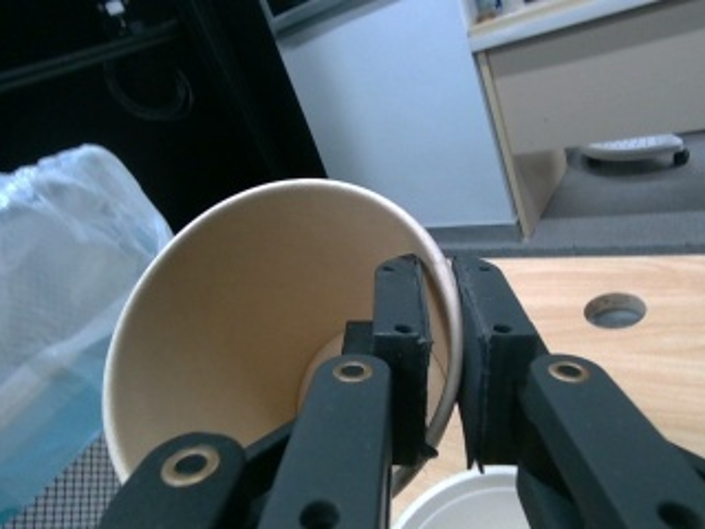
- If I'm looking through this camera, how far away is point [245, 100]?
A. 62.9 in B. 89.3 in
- A
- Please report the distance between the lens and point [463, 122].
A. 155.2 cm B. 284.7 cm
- A
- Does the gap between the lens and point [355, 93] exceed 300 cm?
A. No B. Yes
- A
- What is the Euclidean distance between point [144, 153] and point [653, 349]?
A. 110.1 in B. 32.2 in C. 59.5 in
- C
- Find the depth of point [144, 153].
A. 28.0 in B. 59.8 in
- B
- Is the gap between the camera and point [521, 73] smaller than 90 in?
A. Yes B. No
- A
